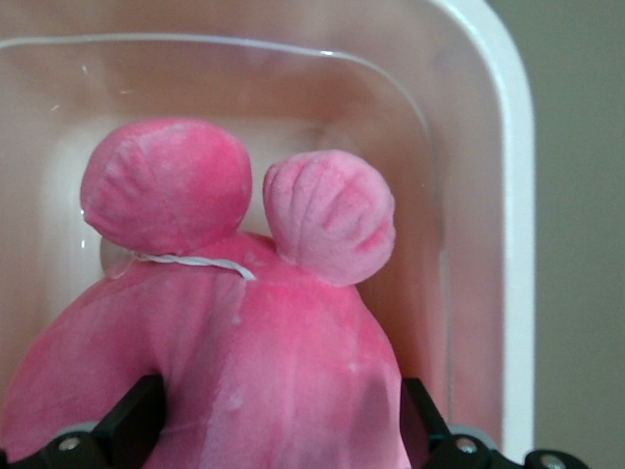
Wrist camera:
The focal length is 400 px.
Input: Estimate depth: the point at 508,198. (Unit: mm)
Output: Its depth is about 143 millimeters.
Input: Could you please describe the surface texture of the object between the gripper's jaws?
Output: Soft, fuzzy and plush-like
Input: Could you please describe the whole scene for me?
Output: A pink plush toy with two rounded parts sticking out sits in or over a translucent plastic bin, with a thin white string near the base of one of them. Two black gripper fingers are visible at the bottom of the view, on either side of the toy. A plain grey-green surface can be seen beyond the bin on the right.
